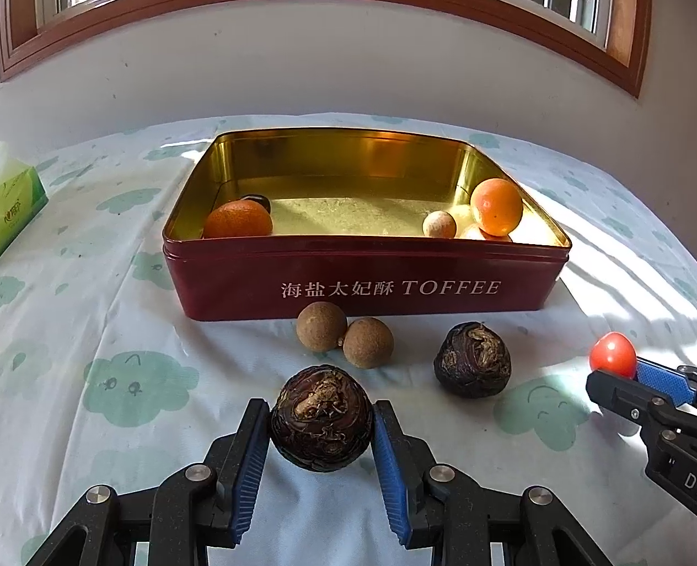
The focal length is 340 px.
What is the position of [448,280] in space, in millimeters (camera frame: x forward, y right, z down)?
(174, 52, -2)

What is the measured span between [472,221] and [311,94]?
45.5 cm

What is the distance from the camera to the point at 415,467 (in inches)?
3.01

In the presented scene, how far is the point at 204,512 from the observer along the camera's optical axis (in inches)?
2.30

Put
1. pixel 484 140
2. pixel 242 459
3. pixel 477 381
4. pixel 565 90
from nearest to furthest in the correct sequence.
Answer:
pixel 242 459, pixel 477 381, pixel 484 140, pixel 565 90

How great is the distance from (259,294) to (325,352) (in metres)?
0.043

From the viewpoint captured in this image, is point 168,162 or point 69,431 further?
point 168,162

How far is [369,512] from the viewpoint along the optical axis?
4.23 inches

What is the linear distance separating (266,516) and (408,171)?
0.995 ft

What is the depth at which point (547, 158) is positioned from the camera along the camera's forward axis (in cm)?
49.1

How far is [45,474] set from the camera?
89mm

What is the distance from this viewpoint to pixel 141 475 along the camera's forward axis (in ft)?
0.343

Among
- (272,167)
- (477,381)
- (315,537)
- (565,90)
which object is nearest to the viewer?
(315,537)

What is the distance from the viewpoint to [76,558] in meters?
0.035

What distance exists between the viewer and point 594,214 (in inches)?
14.16

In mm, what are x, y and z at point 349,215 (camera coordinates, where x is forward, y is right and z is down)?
(262, 2, -53)

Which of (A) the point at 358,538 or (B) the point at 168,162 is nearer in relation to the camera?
(A) the point at 358,538

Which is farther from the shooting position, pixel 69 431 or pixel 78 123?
pixel 78 123

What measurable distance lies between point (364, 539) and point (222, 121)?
1.711 feet

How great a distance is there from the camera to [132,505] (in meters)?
0.056

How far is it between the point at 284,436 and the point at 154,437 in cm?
6.7

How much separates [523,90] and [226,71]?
595mm

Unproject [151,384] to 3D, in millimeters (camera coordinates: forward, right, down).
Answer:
(138, -94, 47)
